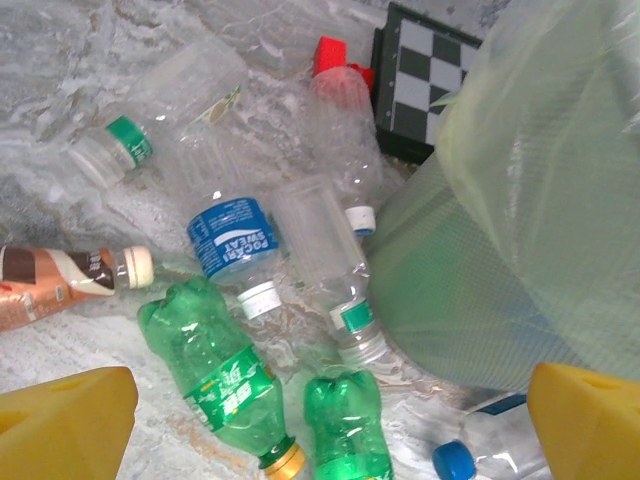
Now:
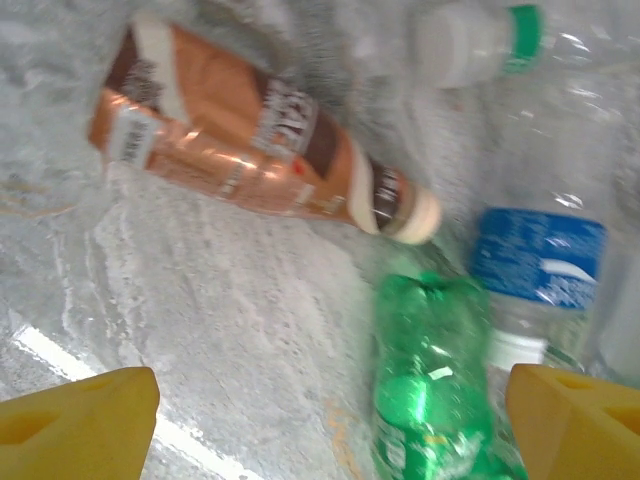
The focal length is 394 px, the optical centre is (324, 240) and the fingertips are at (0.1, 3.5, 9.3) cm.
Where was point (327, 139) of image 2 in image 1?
[28, 259]
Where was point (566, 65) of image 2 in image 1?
[165, 131]
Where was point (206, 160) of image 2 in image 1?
out of view
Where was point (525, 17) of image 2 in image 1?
[119, 125]
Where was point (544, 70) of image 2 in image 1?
[158, 141]
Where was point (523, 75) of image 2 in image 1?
[153, 150]
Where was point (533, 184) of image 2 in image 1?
[192, 202]
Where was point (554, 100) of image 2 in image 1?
[174, 152]
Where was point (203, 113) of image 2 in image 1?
out of view
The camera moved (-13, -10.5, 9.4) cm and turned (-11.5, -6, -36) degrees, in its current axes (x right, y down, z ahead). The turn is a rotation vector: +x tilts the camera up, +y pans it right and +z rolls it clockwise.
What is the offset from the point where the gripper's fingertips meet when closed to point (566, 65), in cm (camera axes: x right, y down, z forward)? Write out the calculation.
In image 1: (165, 131)
Lens distortion: small
Corrected for the turn = (165, 131) rotated by (11.5, 6, 36) degrees = (320, -19)
Parallax in x = 320 − 566 = -246 px
Pixels from centre = 320 − 324 = -4 px
Depth = (focal length × move right − pixels from centre × move ahead) / parallax = (394 × (-13) − (-4) × 9.4) / (-246) = (-5122 − (-37.6)) / (-246) = -5084.4 / (-246) = 20.7 cm
Right of the camera ≈ 12.9 cm
Down from the camera ≈ -9.3 cm
Offset = (right, down, depth) − fingertips = (12.9, -9.3, 20.7) − (0.1, 3.5, 9.3) = (12.8, -12.8, 11.4) cm
If I closed now, would that point be between the fingertips? no
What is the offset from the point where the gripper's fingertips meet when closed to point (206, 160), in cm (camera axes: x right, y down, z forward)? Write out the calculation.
In image 1: out of view, so can't triangulate
Depth ≈ 14.9 cm
Right of the camera = (x − centre x) × depth / focal length = (206 − 324) × 14.9 / 394 = -4.5 cm
Down from the camera = (y − centre y) × depth / focal length = (160 − 240) × 14.9 / 394 = -3.0 cm
Offset = (right, down, depth) − fingertips = (-4.5, -3.0, 14.9) − (0.1, 3.5, 9.3) = (-4.6, -6.5, 5.6) cm
If I closed now, would that point be between the fingertips? no
